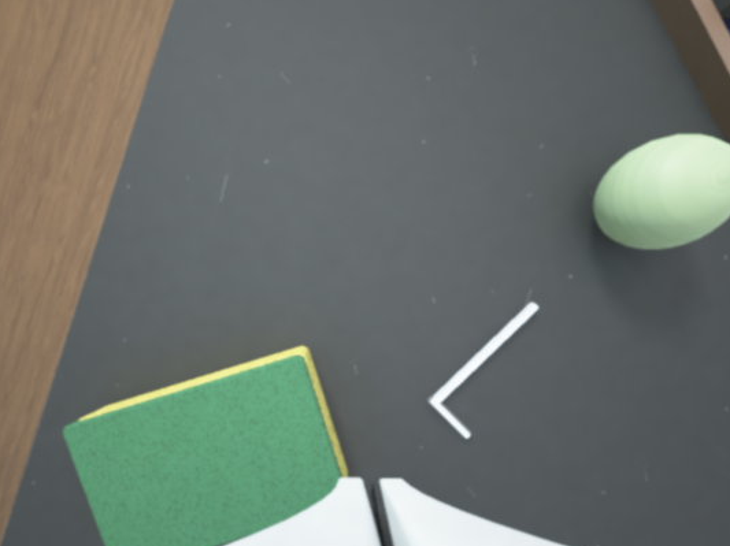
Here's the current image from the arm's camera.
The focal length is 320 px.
> how far in front of the tool tip is the ball, along the approach
Use a full sentence.
The remaining forward travel before the fingers are even with the ball is 2.8cm.
> The ball sideways from the fingers: how far? Use a full sentence.
The side-to-side move that centers the gripper on the ball is 10.8cm right.
> How big is the sideways gap from the hand to the hex key, and which way? Use a full sentence.
The sideways correction needed to align the end effector with the hex key is 5.5cm right.
